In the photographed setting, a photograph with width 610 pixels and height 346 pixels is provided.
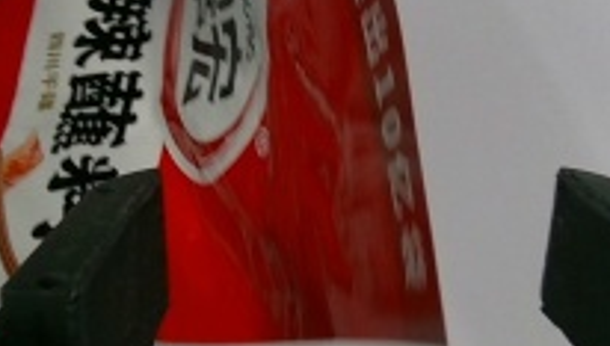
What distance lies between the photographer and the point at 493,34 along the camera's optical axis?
274 mm

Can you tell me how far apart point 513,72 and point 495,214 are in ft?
0.21

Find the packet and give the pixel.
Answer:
(270,113)

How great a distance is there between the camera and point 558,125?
0.856 feet

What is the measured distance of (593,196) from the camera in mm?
89

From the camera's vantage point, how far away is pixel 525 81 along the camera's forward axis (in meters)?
0.27

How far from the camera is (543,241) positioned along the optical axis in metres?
0.24

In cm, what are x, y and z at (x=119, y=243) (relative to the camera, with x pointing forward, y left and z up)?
(7.9, 2.3, -0.9)

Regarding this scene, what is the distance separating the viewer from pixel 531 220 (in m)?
0.25

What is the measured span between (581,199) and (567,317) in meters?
0.02

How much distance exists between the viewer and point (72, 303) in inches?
2.61

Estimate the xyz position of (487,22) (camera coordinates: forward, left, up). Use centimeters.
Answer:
(27.6, -7.8, 6.5)

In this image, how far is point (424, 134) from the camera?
25.5 cm
